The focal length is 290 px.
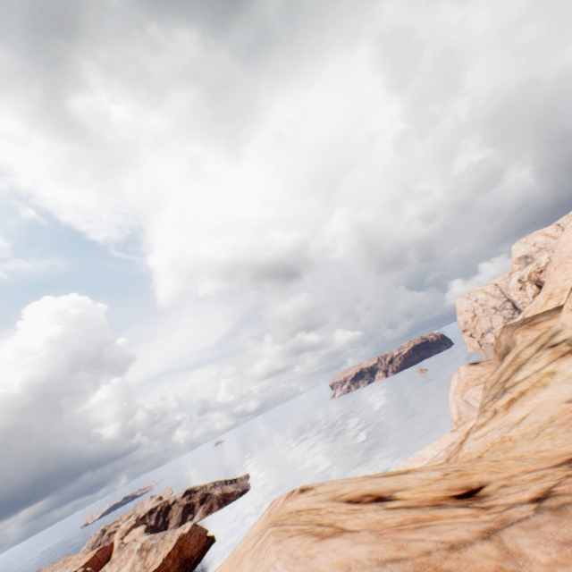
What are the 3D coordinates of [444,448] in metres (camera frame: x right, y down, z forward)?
(10.25, 10.48, 18.48)

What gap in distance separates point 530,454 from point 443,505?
9.64 feet

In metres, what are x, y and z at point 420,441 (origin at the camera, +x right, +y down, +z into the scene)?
(33.33, 38.65, 70.88)

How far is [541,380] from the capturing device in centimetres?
989

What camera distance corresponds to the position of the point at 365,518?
14.2 ft

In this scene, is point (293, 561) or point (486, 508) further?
point (486, 508)

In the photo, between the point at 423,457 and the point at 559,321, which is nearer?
the point at 559,321

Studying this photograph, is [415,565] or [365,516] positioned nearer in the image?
[415,565]

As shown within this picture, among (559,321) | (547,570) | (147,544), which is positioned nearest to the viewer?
(547,570)

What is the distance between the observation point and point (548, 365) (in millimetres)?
10320

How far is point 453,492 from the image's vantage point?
196 inches

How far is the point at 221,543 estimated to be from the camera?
68625 millimetres

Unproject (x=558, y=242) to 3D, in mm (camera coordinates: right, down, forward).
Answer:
(21098, -3360, 22172)

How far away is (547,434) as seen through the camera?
21.3ft

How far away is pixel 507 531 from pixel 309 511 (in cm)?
314

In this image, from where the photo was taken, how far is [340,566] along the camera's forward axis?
3135 mm

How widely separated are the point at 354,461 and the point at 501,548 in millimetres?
90328

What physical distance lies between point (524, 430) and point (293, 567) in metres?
7.42

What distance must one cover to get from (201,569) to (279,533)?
82.1m

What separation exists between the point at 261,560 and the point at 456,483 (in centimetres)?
396

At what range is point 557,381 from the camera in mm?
9312

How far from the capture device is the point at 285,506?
582 cm

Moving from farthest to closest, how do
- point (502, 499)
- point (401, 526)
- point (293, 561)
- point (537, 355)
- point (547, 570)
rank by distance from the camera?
point (537, 355) → point (502, 499) → point (401, 526) → point (293, 561) → point (547, 570)
